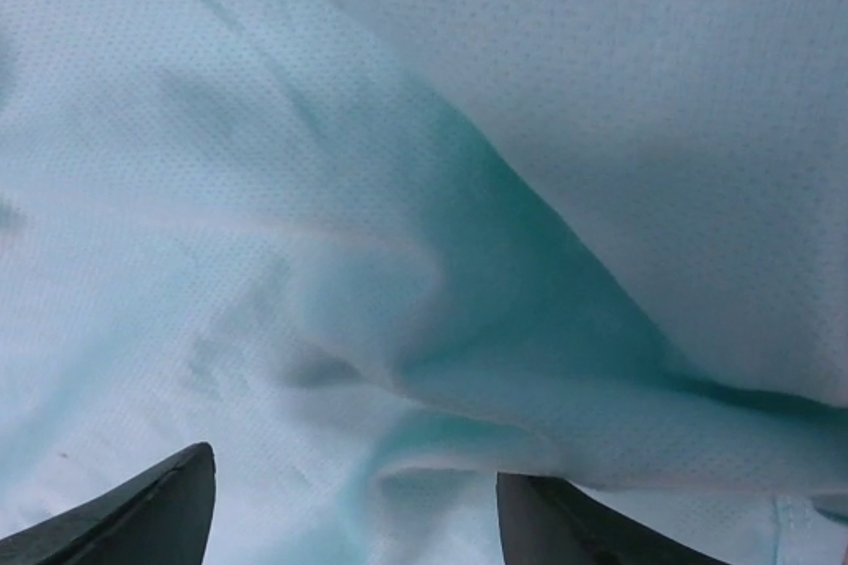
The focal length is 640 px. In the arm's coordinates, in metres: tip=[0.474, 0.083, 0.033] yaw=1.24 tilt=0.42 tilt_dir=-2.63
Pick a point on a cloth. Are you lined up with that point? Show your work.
Cloth: at (397, 249)
Where the gripper would land: (371, 425)
Gap right in the image ~ 0.008 m
Gap up in the image ~ 0.050 m
Image right, in the arm's axes = (cos(yaw), sin(yaw)) = (cos(1.24), sin(1.24)) = (0.325, 0.946)
Image up, in the arm's axes = (-sin(yaw), cos(yaw)) = (-0.946, 0.325)
Move = gap right * image right + gap up * image up = 0.008 * (0.325, 0.946) + 0.050 * (-0.946, 0.325) = (-0.045, 0.024) m
New position = tip + move = (0.474, 0.083) + (-0.045, 0.024) = (0.429, 0.107) m
Distance to move = sqrt((-0.045)**2 + 0.024**2) = 0.051 m
Lined up (within 0.02 m)? 0.051 >= 0.02, so no
